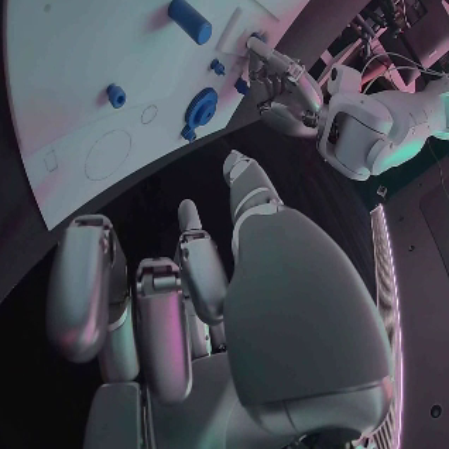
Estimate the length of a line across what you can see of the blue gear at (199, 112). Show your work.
Physical span: about 7.6 cm
Edge pixels: (184, 136), (214, 90)
Span in pixels = sqrt((214 - 184)^2 + (136 - 90)^2) = 55 px
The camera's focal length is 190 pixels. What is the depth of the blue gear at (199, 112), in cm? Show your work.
Distance from the camera = focal length * physical span / span in pixels = 190 * 7.6 / 55 = 26.3 cm
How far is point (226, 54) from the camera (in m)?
0.215
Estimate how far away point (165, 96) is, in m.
0.182
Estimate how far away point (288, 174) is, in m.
1.239
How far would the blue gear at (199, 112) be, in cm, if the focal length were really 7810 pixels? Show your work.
Distance from the camera = focal length * physical span / span in pixels = 7810 * 7.6 / 55 = 1079.2 cm
